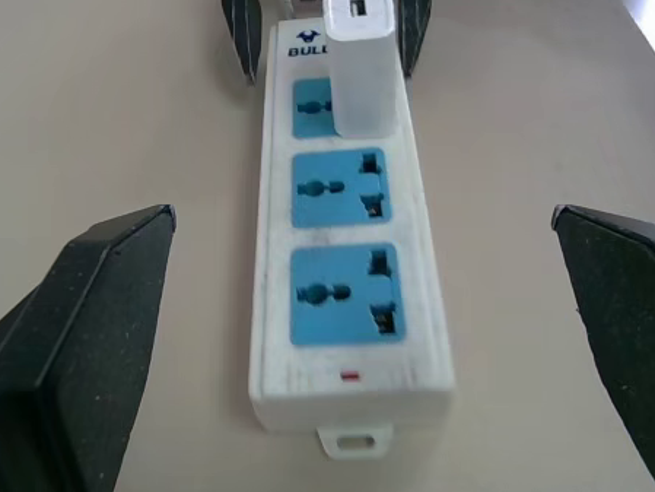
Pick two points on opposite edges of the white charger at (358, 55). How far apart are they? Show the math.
Physical size ~ 2.2 cm
Opposite edges: (328, 59), (397, 52)
Apparent size = sqrt((397 - 328)**2 + (59 - 52)**2) = 69 px
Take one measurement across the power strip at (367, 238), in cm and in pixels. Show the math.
Physical size ~ 5.7 cm
Opposite edges: (257, 238), (431, 238)
Apparent size = 431 - 257 = 174 px
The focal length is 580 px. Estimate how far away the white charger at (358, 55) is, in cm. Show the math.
Depth = focal length * physical size / apparent size = 580 * 2.2 / 69 = 18.5 cm
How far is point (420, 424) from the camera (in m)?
0.178
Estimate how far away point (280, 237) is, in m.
0.193
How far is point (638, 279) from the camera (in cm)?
7.8
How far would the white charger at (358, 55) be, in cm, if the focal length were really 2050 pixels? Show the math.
Depth = focal length * physical size / apparent size = 2050 * 2.2 / 69 = 65.4 cm
